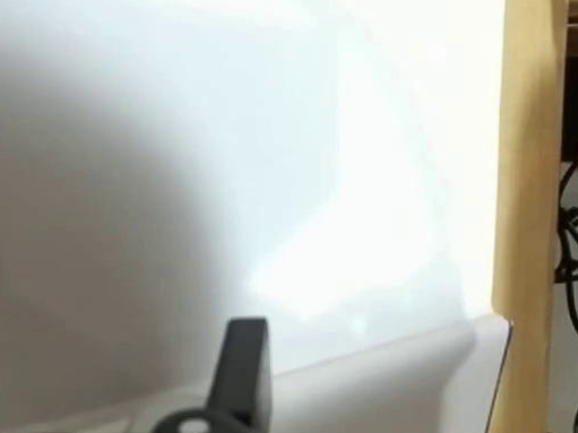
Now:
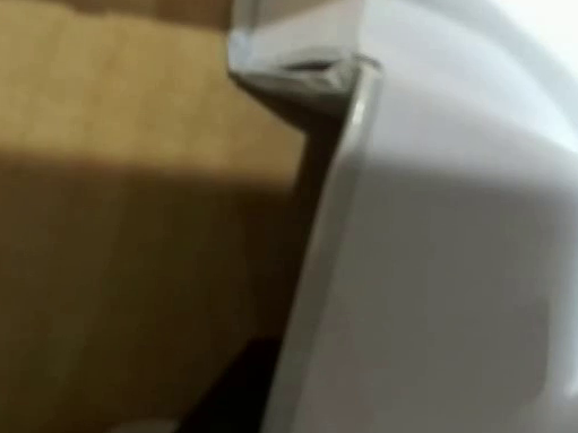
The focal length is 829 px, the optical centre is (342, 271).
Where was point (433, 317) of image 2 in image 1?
out of view
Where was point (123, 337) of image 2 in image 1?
out of view
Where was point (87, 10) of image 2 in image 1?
out of view
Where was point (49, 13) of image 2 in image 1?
out of view
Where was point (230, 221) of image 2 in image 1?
out of view
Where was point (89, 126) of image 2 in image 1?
out of view
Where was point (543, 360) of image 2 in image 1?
out of view
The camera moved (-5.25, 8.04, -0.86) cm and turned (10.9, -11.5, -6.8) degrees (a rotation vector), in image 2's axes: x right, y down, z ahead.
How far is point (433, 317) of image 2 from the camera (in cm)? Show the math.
Match in image 1: out of view, so can't triangulate
Depth ≈ 15.7 cm
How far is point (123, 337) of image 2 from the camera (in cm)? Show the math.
Match in image 1: out of view, so can't triangulate
Depth ≈ 13.6 cm
